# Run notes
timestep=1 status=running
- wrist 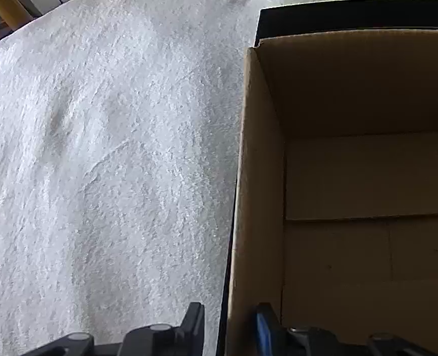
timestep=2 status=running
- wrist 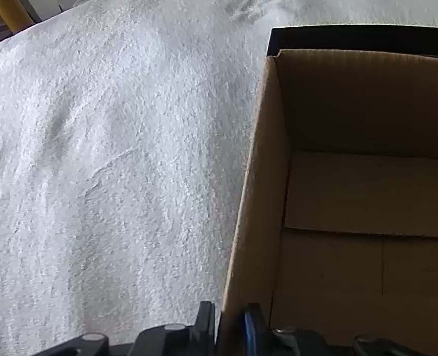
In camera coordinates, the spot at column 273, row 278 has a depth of 21.0 centimetres.
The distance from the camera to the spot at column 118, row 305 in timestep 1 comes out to 26.7 centimetres.
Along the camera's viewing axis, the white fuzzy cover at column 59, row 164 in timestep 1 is 37.4 centimetres out.
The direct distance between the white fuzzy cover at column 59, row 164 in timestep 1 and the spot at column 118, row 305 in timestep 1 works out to 18.1 centimetres.
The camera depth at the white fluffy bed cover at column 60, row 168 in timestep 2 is 36.5 centimetres.
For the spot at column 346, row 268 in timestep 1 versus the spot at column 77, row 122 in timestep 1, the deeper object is the spot at column 77, row 122 in timestep 1.
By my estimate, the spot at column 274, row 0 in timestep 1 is 40.2 centimetres from the camera.
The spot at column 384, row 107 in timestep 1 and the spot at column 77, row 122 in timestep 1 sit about 31.8 centimetres from each other.
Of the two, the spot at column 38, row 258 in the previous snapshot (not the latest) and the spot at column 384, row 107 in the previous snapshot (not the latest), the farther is the spot at column 38, row 258 in the previous snapshot (not the latest).
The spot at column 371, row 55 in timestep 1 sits 20.1 centimetres from the camera.
